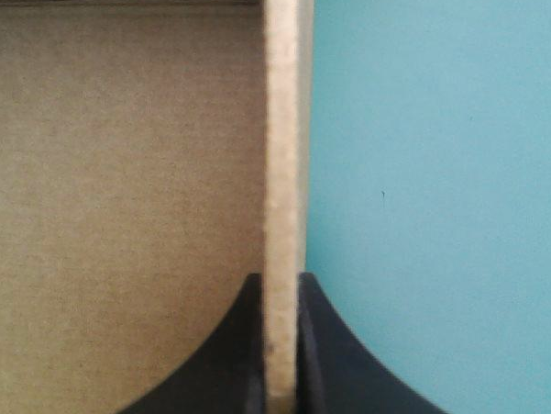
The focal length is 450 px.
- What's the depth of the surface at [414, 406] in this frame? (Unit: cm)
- 6.7 centimetres
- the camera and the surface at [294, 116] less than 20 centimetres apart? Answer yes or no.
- yes
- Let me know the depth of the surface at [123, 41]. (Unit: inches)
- 6.7 inches
